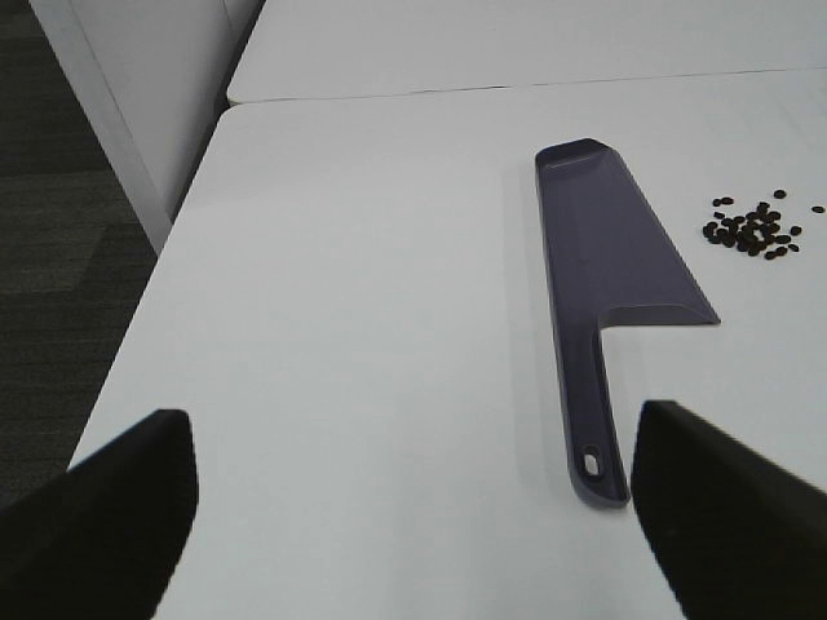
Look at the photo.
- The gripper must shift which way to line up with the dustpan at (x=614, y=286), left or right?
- Right.
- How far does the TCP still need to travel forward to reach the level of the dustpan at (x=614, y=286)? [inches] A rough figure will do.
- 13in.
